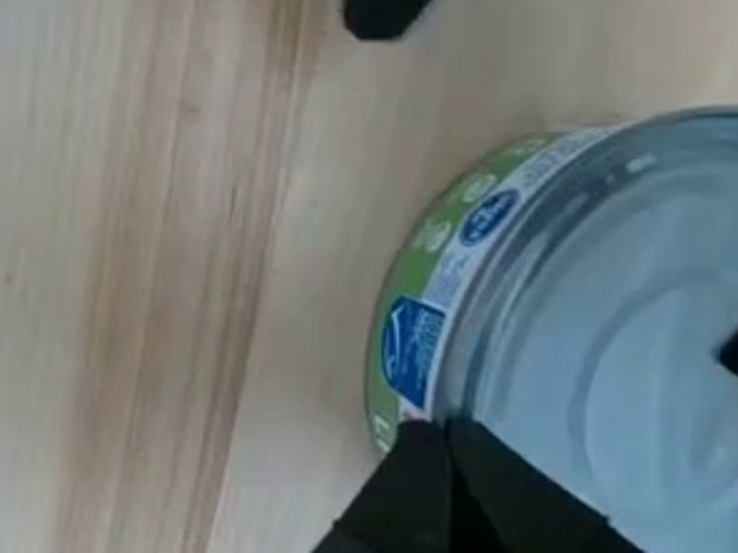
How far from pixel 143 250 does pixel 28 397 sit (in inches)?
0.98

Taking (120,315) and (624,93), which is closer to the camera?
(120,315)

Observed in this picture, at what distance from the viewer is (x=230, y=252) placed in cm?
11.4

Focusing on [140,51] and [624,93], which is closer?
[140,51]

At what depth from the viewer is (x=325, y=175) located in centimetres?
11.6

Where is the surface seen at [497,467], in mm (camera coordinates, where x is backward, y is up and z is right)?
(-89, -21, 14)

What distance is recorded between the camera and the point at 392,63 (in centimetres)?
11.7

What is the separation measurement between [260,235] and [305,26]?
0.029 meters

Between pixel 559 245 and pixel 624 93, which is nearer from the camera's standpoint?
pixel 559 245

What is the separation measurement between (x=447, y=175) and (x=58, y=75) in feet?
0.180

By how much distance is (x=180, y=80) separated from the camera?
0.108 meters

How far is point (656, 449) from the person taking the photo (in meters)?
0.118

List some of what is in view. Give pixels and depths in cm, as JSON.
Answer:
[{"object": "green label", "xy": [425, 285], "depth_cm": 11.5}]

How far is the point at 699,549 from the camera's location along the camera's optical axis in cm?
12.2

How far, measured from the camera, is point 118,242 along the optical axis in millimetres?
109

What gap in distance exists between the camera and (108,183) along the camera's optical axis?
0.352ft

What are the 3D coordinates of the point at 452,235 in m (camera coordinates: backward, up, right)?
(-0.114, 0.006, 0.012)

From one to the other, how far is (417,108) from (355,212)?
0.017 m
